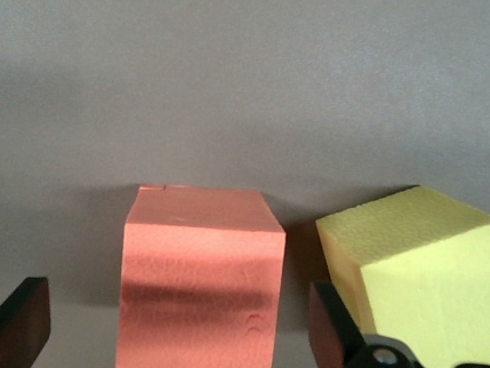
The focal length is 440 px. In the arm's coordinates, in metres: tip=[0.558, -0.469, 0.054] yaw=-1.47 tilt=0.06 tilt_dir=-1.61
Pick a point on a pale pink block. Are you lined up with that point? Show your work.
Pale pink block: at (202, 248)
Where the gripper would land: (180, 303)
Gap right in the image ≈ 0.009 m
Gap up in the image ≈ 0.021 m
Image right, in the arm's axes = (cos(yaw), sin(yaw)) = (cos(-1.47), sin(-1.47)) = (0.101, -0.995)
Image up, in the arm's axes = (-sin(yaw), cos(yaw)) = (0.995, 0.101)
Move = gap right × image right + gap up × image up = 0.009 × (0.101, -0.995) + 0.021 × (0.995, 0.101) = (0.022, -0.007) m
Target = tip + move = (0.558, -0.469) + (0.022, -0.007) = (0.580, -0.476) m
Distance to move = √(0.022² + (-0.007)²) = 0.023 m
Lined up (within 0.02 m)? 0.023 ≥ 0.02, so no
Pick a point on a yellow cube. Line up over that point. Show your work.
Yellow cube: at (418, 262)
Where the gripper would land: (180, 303)
Gap right in the image ≈ 0.092 m
Gap up in the image ≈ 0.012 m
Image right, in the arm's axes = (cos(yaw), sin(yaw)) = (cos(-1.47), sin(-1.47)) = (0.101, -0.995)
Image up, in the arm's axes = (-sin(yaw), cos(yaw)) = (0.995, 0.101)
Move = gap right × image right + gap up × image up = 0.092 × (0.101, -0.995) + 0.012 × (0.995, 0.101) = (0.021, -0.090) m
Target = tip + move = (0.558, -0.469) + (0.021, -0.090) = (0.579, -0.559) m
Distance to move = √(0.021² + (-0.090)²) = 0.092 m
Lined up before moving (within 0.02 m)? 0.092 ≥ 0.02, so no
